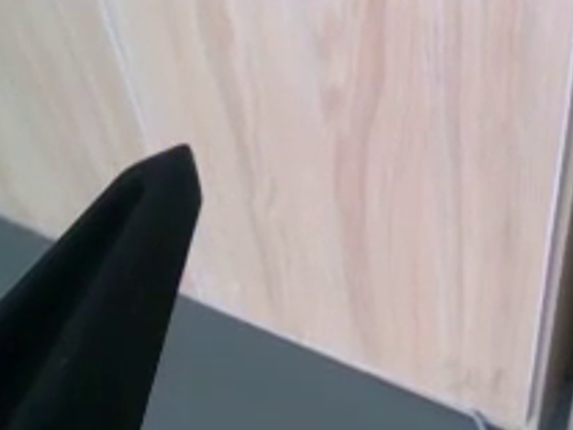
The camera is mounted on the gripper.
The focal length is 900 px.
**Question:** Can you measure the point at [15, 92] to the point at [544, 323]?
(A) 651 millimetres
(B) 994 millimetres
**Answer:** A

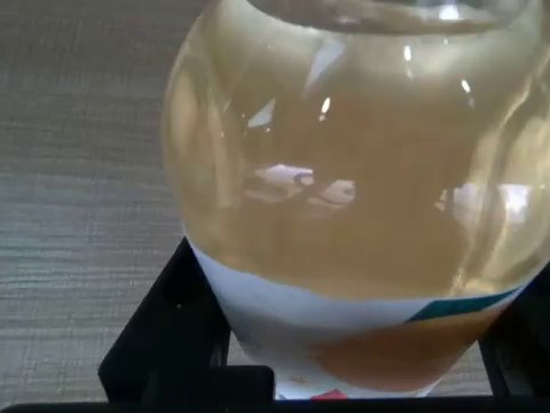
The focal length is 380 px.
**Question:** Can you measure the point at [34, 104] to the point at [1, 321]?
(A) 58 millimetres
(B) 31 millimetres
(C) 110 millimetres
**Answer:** C

